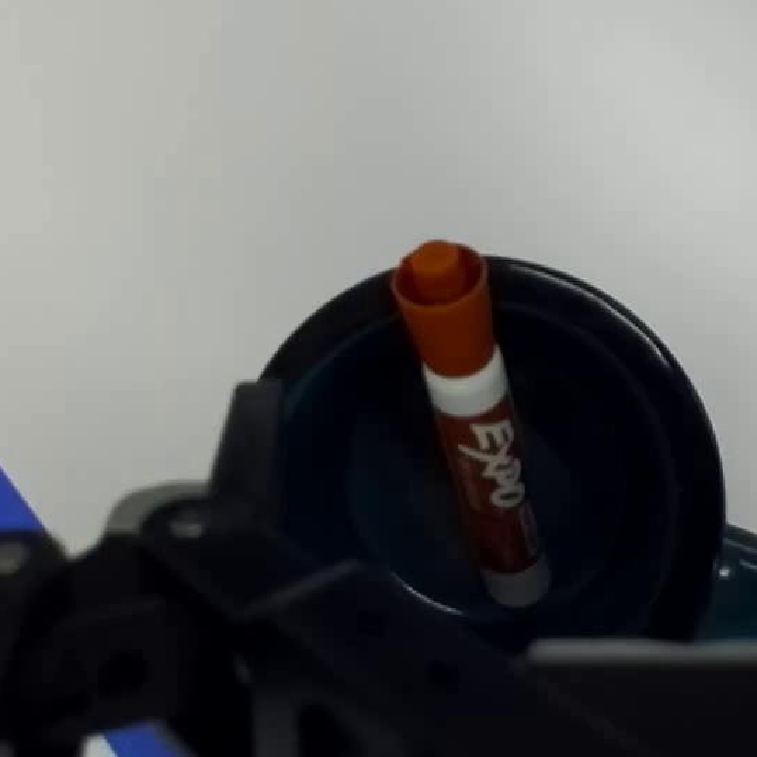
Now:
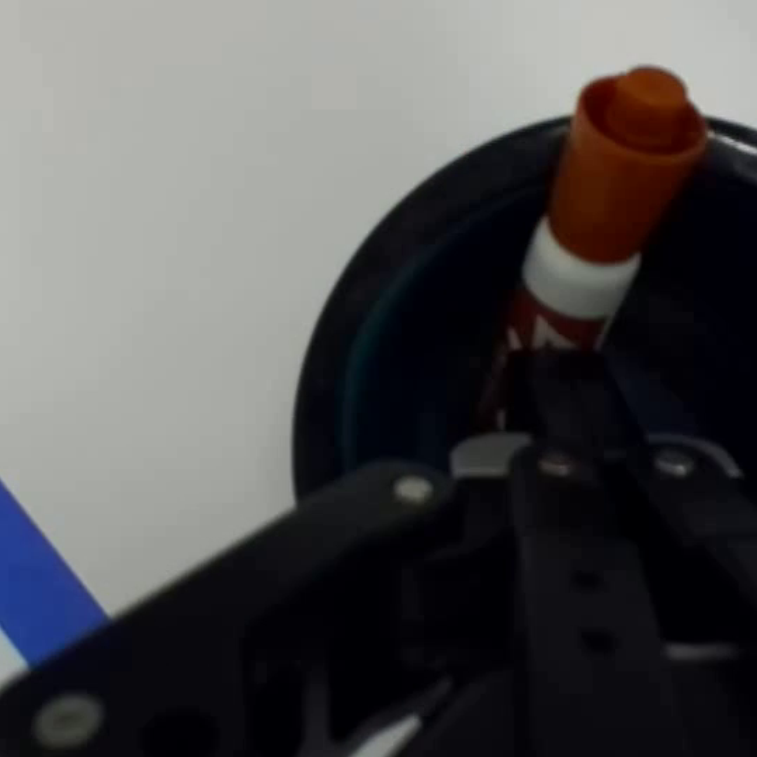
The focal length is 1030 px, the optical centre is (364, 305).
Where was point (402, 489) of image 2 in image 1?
on the gripper
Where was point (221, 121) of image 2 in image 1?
[193, 189]
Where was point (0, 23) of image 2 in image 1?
[17, 101]
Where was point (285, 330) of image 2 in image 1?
[239, 363]
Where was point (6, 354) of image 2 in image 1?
[15, 374]
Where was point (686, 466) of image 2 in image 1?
on the gripper
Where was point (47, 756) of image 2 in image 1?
on the gripper
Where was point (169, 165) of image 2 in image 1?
[150, 224]
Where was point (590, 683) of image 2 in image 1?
on the gripper
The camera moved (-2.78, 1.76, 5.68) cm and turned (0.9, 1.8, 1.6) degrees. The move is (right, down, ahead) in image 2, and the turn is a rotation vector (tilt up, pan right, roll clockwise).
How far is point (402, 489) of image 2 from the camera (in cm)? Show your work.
Same point in image 1: it moves with the camera, so can't triangulate
Depth by eye ≈ 11.8 cm
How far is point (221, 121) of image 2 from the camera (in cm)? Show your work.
Same point in image 1: (193, 189)
Lens distortion: small
With the camera's turn undone = (193, 189) rotated by (-0.9, -1.8, -1.6) degrees = (157, 210)
Disparity in y = 210 − 121 = 89 px
Pixels from centre = 210 − 305 = -95 px
Depth = (focal length × move down − pixels from centre × move ahead) ÷ disparity = (1030 × 1.76 − (-95) × 5.68) ÷ 89 = (1812.8 − (-539.6)) ÷ 89 = 2352.4 ÷ 89 = 26.4 cm
